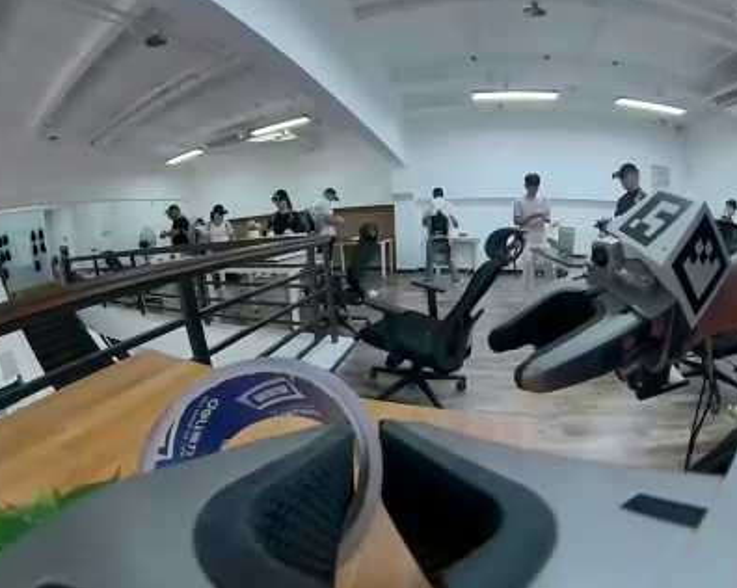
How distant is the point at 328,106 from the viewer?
218.5 centimetres

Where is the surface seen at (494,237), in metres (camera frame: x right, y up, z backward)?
(0.546, 0.244, -1.149)

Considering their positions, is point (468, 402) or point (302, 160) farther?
point (302, 160)

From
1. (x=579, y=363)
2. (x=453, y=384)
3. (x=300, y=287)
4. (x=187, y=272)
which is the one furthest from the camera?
(x=300, y=287)

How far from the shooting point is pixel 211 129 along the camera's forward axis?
477.3 centimetres

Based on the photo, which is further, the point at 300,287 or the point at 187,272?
the point at 300,287

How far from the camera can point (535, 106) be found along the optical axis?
4.020 metres

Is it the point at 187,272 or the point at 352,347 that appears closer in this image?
the point at 187,272

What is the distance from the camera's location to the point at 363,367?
2142 mm

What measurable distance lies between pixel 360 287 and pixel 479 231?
3234 millimetres

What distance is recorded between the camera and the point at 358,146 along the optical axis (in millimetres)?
4921

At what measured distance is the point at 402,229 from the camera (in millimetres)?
5277

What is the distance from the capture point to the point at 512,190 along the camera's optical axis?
4.561 m

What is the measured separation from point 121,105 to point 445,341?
5.929 metres

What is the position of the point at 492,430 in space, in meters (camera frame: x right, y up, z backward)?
(0.208, -0.231, -0.427)

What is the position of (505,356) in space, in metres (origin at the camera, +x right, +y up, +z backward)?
(1.130, -0.519, -2.174)

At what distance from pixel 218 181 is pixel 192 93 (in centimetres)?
241.7

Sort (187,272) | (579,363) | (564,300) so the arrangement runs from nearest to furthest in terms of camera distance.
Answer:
1. (579,363)
2. (564,300)
3. (187,272)

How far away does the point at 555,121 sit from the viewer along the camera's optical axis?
400.2 cm

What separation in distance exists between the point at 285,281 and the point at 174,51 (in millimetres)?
3593

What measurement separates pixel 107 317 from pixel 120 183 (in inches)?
135.99

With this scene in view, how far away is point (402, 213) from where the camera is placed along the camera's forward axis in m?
5.187

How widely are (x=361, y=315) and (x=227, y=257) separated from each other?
89.19 inches
